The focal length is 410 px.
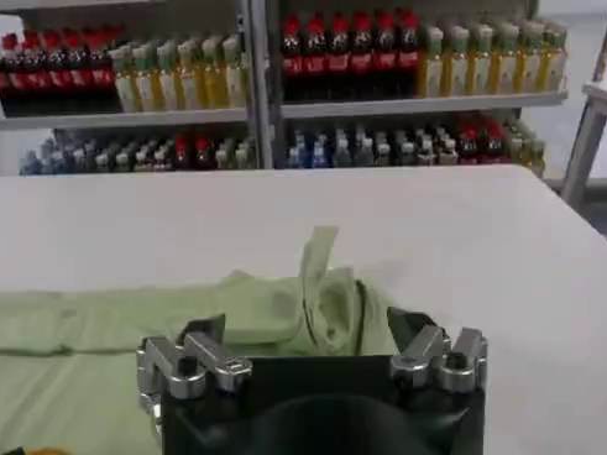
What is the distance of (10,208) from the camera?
1.939 feet

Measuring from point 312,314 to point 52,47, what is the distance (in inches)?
56.48

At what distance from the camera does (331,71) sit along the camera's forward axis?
1291 mm

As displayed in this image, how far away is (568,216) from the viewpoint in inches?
19.72

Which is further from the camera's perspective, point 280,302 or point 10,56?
point 10,56

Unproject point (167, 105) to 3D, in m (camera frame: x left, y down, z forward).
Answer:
(0.450, -0.402, 1.353)

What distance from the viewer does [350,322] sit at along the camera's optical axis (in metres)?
0.323

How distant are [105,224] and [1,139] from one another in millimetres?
2058

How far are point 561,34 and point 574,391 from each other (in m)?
1.291

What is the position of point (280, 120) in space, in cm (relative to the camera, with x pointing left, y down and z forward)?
(7.6, -34.4, 132.7)

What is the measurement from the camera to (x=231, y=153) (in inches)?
56.99

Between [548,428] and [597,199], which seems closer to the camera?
[548,428]

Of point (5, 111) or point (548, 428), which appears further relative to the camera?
point (5, 111)

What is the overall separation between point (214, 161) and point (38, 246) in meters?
0.982

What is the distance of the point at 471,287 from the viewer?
390 mm

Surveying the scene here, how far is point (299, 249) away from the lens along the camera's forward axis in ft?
1.513

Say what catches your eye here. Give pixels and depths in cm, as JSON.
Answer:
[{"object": "shirt", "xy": [83, 328], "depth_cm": 35.1}]

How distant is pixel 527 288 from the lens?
38.5cm
